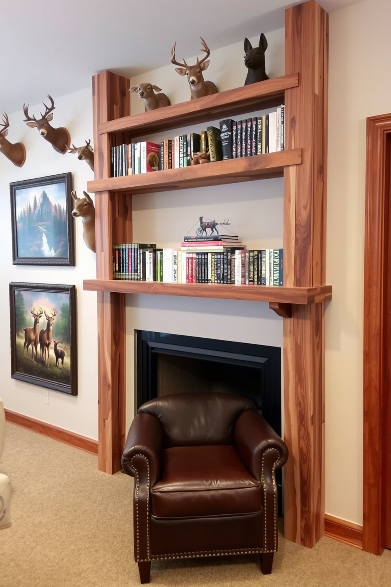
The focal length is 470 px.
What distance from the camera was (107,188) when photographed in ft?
9.72

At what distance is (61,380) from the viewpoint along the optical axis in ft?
12.2

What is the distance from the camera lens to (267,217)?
2.55 meters

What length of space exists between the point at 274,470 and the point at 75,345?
6.43 feet

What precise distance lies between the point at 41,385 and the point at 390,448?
269 cm

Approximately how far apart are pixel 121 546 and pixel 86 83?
2886 mm

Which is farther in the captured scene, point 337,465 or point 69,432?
point 69,432

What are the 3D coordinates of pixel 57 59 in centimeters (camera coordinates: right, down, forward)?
(-84, -143, 288)

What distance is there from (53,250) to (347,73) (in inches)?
96.2

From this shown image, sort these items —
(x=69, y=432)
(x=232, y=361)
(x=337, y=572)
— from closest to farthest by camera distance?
(x=337, y=572)
(x=232, y=361)
(x=69, y=432)

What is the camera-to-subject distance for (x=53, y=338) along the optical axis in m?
3.76

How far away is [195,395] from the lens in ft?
8.71

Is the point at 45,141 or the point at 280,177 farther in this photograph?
the point at 45,141

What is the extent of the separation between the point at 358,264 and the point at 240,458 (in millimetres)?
1121

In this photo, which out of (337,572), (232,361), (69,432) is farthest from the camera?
(69,432)

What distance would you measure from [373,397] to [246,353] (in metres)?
0.73

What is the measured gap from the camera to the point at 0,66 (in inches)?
118

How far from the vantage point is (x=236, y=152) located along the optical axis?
2432 millimetres

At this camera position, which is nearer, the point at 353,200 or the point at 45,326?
the point at 353,200

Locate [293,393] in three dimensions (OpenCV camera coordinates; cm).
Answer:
(49, 50, 237)

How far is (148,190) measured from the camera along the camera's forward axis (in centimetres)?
300

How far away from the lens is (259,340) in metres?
2.63

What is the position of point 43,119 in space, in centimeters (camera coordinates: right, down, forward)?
(-107, -122, 333)
